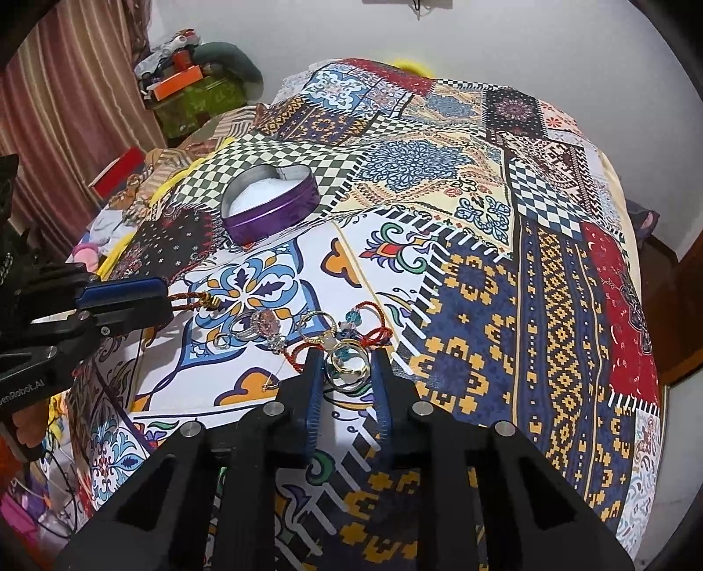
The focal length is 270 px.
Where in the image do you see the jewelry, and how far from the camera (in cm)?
(268,330), 14.6 cm

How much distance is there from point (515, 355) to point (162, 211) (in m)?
0.453

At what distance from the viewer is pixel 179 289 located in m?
0.188

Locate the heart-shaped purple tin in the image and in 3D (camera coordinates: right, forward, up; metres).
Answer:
(273, 206), at (-0.062, 0.228, 0.075)

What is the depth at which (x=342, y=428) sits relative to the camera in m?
0.105

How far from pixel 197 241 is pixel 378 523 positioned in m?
0.290

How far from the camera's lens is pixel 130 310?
0.340ft

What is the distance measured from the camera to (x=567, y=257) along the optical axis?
7.18 inches

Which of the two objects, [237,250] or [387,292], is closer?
[387,292]

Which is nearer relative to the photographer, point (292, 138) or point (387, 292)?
point (387, 292)

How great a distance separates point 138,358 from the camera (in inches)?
5.00

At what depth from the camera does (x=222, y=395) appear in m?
0.116

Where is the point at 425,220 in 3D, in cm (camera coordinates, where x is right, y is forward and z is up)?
(6.2, 19.3, 5.3)

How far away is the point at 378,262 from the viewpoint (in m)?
0.171

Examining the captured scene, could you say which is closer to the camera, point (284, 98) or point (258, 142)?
point (258, 142)

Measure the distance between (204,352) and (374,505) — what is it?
11.6cm

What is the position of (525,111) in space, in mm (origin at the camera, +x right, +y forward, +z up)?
(433, 424, 423)

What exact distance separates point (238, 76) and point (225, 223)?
1.634 metres

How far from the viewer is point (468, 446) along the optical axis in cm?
6.3
